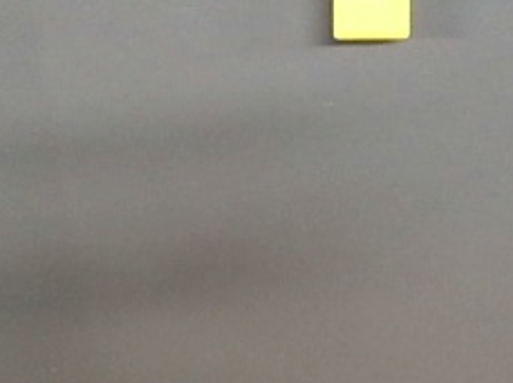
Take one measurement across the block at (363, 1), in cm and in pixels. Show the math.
Actual span: about 4.9 cm
Opposite edges: (332, 1), (408, 1)
Span in pixels = 408 - 332 = 76 px
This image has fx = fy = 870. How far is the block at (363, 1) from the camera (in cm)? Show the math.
Depth = focal length * actual span / span in pixels = 870 * 4.9 / 76 = 56.1 cm
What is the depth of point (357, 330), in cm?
66.2
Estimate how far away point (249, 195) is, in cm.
64.1
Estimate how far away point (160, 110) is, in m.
0.629
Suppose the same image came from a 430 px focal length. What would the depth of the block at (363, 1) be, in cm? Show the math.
Depth = focal length * actual span / span in pixels = 430 * 4.9 / 76 = 27.7 cm
